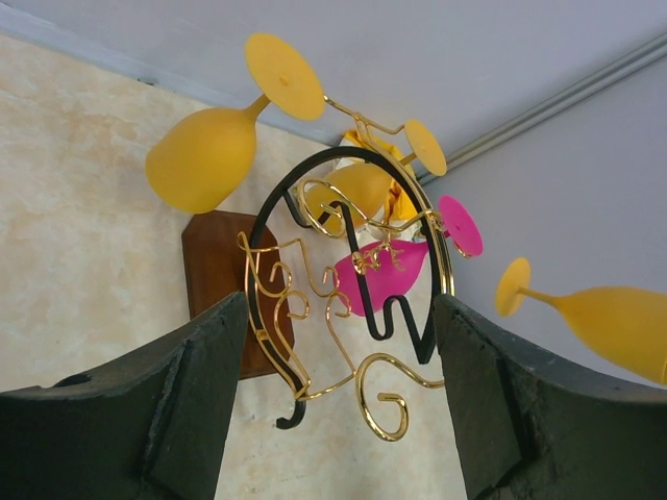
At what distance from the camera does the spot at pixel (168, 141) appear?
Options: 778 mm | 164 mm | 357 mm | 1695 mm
357 mm
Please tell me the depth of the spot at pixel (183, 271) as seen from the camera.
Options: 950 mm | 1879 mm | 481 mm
481 mm
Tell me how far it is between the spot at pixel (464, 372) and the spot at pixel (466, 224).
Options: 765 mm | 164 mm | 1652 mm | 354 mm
354 mm
